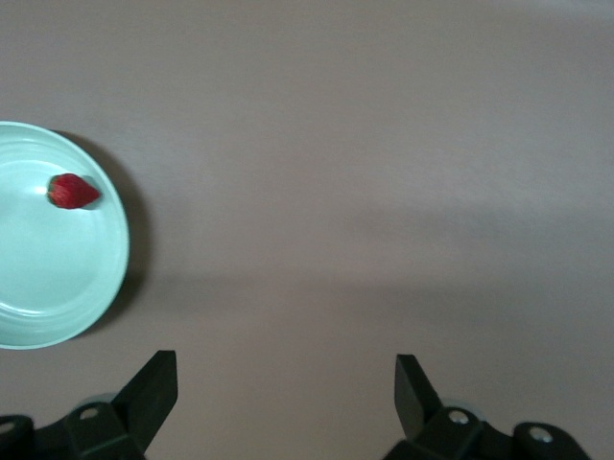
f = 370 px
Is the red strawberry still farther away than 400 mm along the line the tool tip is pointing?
no
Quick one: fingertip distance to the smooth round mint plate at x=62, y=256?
282 mm
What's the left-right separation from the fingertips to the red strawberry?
192 mm left
